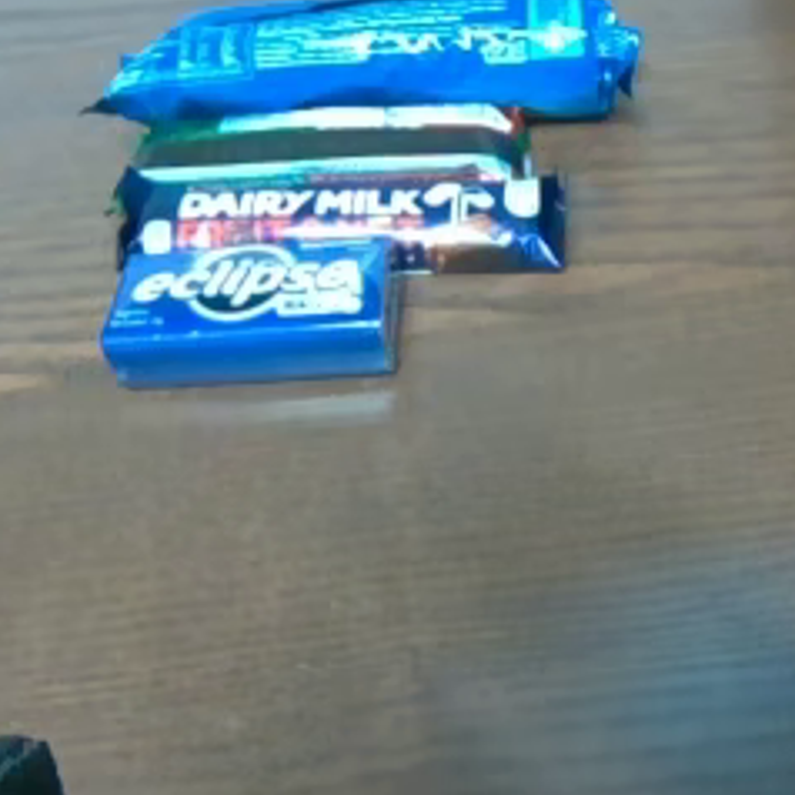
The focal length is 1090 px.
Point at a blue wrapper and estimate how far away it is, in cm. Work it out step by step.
Location: (369, 58)
Edge pixels: (124, 57), (638, 49)
Size in pixels = sqrt((638 - 124)^2 + (57 - 49)^2) = 514 px
Real size: about 17.3 cm
Distance = focal length * real size / size in pixels = 1090 * 17.3 / 514 = 36.7 cm
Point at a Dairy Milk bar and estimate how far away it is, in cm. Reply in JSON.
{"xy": [339, 212], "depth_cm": 32.9}
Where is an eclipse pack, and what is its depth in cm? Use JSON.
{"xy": [252, 308], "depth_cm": 29.7}
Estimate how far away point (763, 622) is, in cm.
24.8
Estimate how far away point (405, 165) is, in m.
0.343
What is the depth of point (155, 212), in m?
0.333
